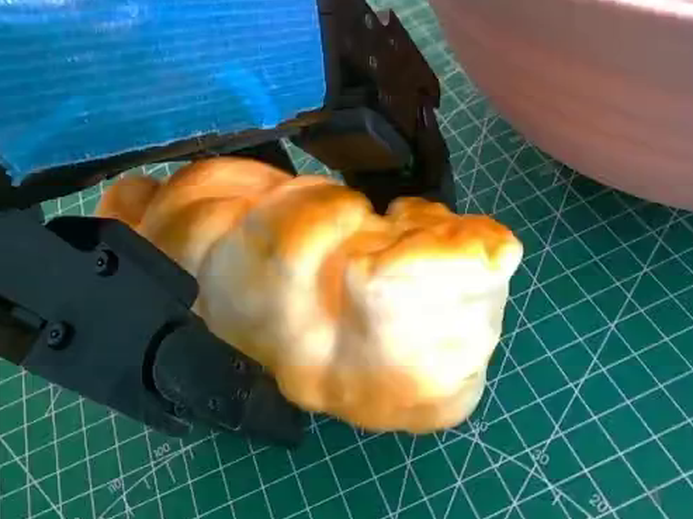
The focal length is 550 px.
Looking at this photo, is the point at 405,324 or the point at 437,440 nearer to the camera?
the point at 405,324

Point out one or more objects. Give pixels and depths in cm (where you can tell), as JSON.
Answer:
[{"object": "green cutting mat", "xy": [591, 457], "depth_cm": 14.0}, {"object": "roll", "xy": [338, 294]}]

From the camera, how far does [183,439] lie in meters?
0.157

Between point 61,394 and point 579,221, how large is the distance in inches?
6.78

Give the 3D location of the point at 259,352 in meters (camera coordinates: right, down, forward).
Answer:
(-0.018, 0.019, 0.111)

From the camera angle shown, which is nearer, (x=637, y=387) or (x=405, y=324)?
(x=405, y=324)

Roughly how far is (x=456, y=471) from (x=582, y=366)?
44 millimetres

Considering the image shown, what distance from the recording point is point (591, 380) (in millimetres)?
149

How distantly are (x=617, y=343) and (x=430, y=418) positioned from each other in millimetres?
70

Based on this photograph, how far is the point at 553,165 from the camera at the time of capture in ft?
0.617

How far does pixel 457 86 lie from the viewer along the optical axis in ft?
0.707

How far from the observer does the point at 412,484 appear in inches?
5.61

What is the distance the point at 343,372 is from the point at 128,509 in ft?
0.280

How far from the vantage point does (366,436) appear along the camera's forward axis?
0.493ft

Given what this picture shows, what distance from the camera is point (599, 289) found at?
0.162m

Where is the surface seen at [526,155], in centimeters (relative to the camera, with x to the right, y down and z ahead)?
(6.1, -3.6, 19.2)

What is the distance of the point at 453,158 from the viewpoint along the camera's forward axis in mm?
197
